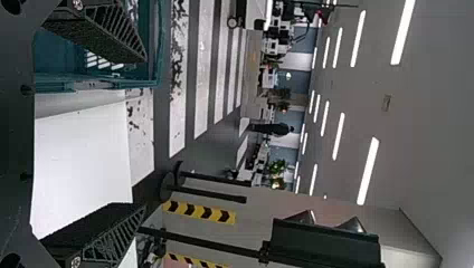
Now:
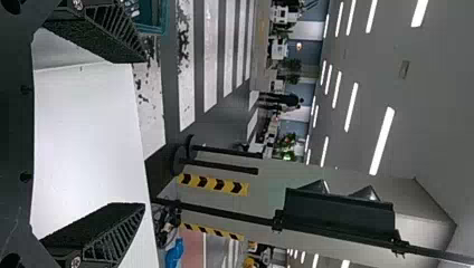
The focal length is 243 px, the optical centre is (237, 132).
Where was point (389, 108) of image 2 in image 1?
[374, 139]
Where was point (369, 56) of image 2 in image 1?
[354, 88]
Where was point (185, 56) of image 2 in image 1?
[177, 84]
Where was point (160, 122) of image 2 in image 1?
[149, 148]
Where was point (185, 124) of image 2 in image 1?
[174, 150]
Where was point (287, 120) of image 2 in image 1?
[277, 146]
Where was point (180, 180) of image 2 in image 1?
[167, 207]
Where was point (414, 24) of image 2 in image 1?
[393, 62]
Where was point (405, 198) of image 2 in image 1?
[391, 229]
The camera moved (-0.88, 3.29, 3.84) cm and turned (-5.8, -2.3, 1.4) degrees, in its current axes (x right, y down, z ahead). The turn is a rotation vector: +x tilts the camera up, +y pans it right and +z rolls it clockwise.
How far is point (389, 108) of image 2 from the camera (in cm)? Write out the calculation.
Same point in image 1: (374, 139)
Lens distortion: small
With the camera's turn undone = (374, 139) rotated by (5.8, 2.3, -1.4) degrees = (387, 111)
Shift in y = 111 − 108 = 3 px, too small to triangulate
Depth by eye ≈ 377.9 cm
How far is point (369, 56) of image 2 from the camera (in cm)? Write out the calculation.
Same point in image 1: (354, 88)
Lens distortion: small
With the camera's turn undone = (354, 88) rotated by (5.8, 2.3, -1.4) degrees = (368, 58)
Shift in y = 58 − 56 = 2 px, too small to triangulate
Depth by eye ≈ 524.1 cm
